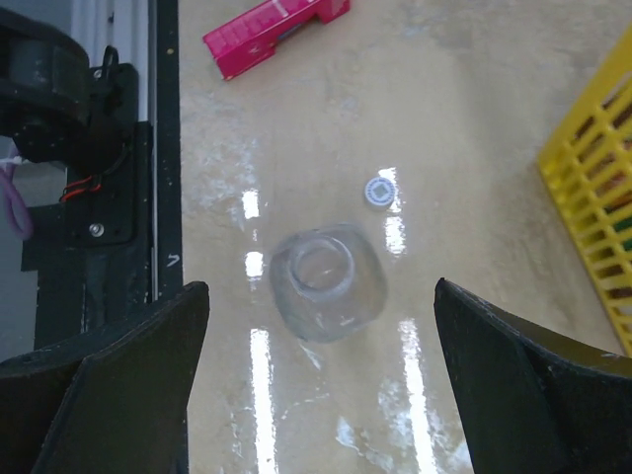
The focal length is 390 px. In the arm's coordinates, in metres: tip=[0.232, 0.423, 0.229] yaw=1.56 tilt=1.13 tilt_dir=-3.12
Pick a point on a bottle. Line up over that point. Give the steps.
Bottle: at (328, 281)
Where the gripper would land: (324, 298)
Gap right in the picture ≈ 0.002 m
Gap up in the picture ≈ 0.008 m
Picture right, in the arm's axes = (cos(yaw), sin(yaw)) = (cos(1.56), sin(1.56)) = (0.011, 1.000)
Picture up, in the arm's axes = (-sin(yaw), cos(yaw)) = (-1.000, 0.011)
Move = gap right × picture right + gap up × picture up = 0.002 × (0.011, 1.000) + 0.008 × (-1.000, 0.011) = (-0.008, 0.002) m
Goal = tip + move = (0.232, 0.423) + (-0.008, 0.002) = (0.224, 0.425) m
Length of the move = √((-0.008)² + 0.002²) = 0.008 m
Lined up before the move (within 0.02 m)? 0.008 < 0.02, so yes
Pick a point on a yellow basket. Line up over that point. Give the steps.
Yellow basket: at (585, 160)
Where the gripper would land: (324, 298)
Gap right in the picture ≈ 0.193 m
Gap up in the picture ≈ 0.116 m
Picture right, in the arm's axes = (cos(yaw), sin(yaw)) = (cos(1.56), sin(1.56)) = (0.011, 1.000)
Picture up, in the arm's axes = (-sin(yaw), cos(yaw)) = (-1.000, 0.011)
Move = gap right × picture right + gap up × picture up = 0.193 × (0.011, 1.000) + 0.116 × (-1.000, 0.011) = (-0.114, 0.194) m
Goal = tip + move = (0.232, 0.423) + (-0.114, 0.194) = (0.118, 0.617) m
Length of the move = √((-0.114)² + 0.194²) = 0.225 m
Lined up before the move (within 0.02 m)? 0.225 ≥ 0.02, so no
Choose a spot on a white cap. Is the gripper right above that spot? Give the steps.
White cap: at (378, 190)
Where the gripper would land: (324, 298)
Gap right in the picture ≈ 0.042 m
Gap up in the picture ≈ 0.121 m
Picture right, in the arm's axes = (cos(yaw), sin(yaw)) = (cos(1.56), sin(1.56)) = (0.011, 1.000)
Picture up, in the arm's axes = (-sin(yaw), cos(yaw)) = (-1.000, 0.011)
Move = gap right × picture right + gap up × picture up = 0.042 × (0.011, 1.000) + 0.121 × (-1.000, 0.011) = (-0.121, 0.043) m
Goal = tip + move = (0.232, 0.423) + (-0.121, 0.043) = (0.111, 0.466) m
Length of the move = √((-0.121)² + 0.043²) = 0.128 m
Lined up (within 0.02 m)? 0.128 ≥ 0.02, so no
